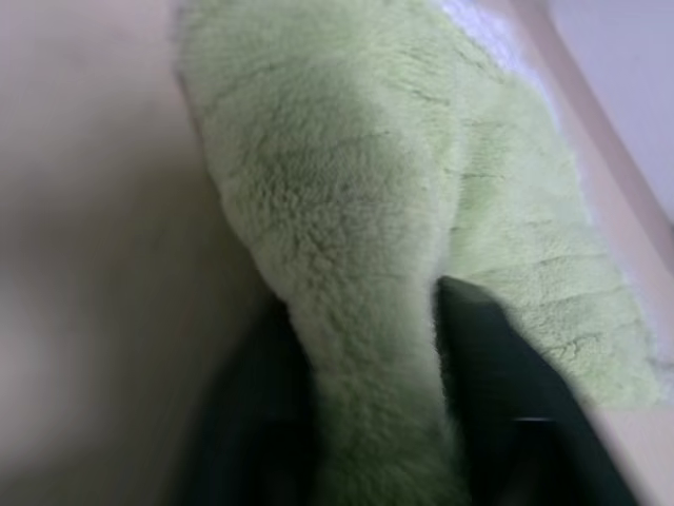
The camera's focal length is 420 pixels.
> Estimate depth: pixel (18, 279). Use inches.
2.7 in
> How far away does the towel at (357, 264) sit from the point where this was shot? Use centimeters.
6.9 cm
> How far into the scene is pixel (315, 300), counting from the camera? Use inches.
2.6 in
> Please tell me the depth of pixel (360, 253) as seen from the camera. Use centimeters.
6.9 cm
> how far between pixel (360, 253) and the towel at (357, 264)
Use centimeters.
0.2 cm
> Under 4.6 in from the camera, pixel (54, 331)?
yes
